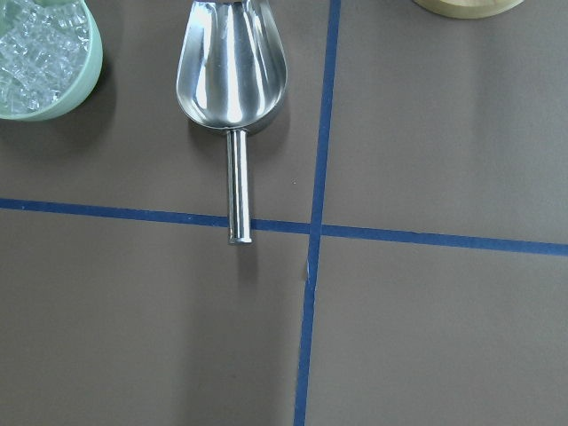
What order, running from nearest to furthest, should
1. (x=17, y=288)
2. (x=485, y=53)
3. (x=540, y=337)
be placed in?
(x=540, y=337)
(x=485, y=53)
(x=17, y=288)

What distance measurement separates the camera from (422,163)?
1.211 feet

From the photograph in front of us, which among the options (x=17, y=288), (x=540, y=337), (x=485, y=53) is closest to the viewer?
(x=540, y=337)

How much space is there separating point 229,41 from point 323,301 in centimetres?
25.0

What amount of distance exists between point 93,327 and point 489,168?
1.284 ft

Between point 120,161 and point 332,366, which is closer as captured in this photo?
point 332,366

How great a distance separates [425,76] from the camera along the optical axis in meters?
0.375

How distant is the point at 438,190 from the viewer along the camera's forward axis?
1.201 feet

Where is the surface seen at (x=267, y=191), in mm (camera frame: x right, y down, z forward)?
(-16, -19, 381)

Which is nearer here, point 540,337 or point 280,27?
point 540,337

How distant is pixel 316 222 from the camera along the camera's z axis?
374 millimetres

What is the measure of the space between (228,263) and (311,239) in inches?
3.13

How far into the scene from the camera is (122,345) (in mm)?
383

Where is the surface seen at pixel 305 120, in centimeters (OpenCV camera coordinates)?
(1.9, -8.5, 38.3)

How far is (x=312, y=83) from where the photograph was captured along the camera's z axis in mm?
384

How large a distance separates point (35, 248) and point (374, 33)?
0.385 metres

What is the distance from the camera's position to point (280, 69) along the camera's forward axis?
0.356 m

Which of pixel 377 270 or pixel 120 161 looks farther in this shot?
pixel 120 161

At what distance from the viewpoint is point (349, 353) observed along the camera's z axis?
363 mm

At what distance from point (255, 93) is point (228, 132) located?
0.049 meters

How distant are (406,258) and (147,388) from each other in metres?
0.264

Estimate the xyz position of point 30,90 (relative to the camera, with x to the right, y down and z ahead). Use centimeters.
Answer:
(-23.0, -10.9, 36.9)

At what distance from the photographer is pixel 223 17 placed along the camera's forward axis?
1.239ft
